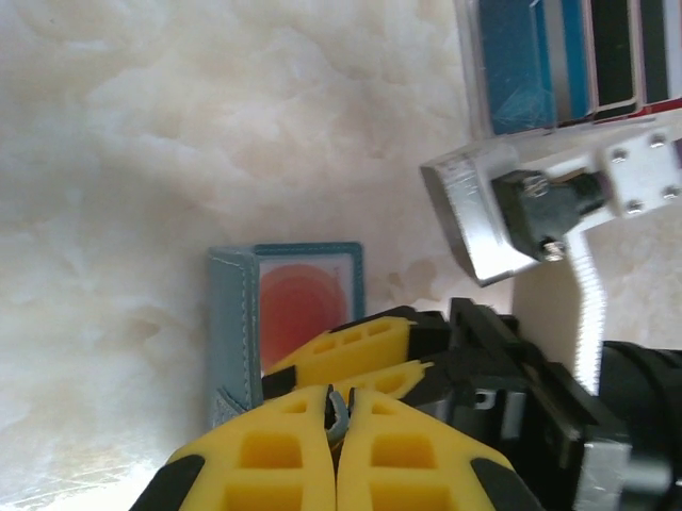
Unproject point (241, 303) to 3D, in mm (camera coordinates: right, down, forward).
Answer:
(-33, 16, 149)

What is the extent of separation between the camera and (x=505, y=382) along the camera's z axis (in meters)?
0.117

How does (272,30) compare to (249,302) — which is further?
(272,30)

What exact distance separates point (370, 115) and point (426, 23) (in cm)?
7.6

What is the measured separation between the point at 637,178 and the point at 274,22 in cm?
16.3

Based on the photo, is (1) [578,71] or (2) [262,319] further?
(1) [578,71]

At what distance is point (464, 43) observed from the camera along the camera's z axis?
0.266m

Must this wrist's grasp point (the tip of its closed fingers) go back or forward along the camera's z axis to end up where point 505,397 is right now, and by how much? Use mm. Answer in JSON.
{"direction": "forward", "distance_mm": 21}

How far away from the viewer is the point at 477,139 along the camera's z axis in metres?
0.276

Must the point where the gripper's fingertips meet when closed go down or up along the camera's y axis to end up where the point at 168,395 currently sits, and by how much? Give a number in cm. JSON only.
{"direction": "down", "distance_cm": 2.2}

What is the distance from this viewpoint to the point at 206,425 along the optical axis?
180 mm

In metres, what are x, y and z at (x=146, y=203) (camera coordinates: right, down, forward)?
(-0.074, -0.022, 0.165)

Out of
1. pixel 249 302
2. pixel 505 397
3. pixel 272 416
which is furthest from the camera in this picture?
pixel 249 302

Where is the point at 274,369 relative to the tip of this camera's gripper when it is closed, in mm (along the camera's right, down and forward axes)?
(-24, 9, 72)

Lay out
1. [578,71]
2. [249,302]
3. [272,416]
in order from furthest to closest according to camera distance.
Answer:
1. [578,71]
2. [249,302]
3. [272,416]

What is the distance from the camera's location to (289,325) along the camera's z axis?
201mm

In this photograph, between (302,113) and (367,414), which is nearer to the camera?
(367,414)

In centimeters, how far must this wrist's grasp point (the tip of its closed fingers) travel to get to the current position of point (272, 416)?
2.2

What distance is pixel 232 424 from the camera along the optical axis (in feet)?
0.238

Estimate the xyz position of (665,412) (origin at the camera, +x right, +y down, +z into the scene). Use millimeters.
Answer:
(103, 48, 128)

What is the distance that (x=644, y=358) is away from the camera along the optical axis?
0.143m

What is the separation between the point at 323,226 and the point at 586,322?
12.4 centimetres

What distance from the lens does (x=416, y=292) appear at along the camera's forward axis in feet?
0.816

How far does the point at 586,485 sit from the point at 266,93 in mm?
186

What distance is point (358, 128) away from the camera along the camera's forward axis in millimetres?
223

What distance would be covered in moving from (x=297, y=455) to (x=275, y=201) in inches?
5.62

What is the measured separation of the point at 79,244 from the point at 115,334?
0.037 m
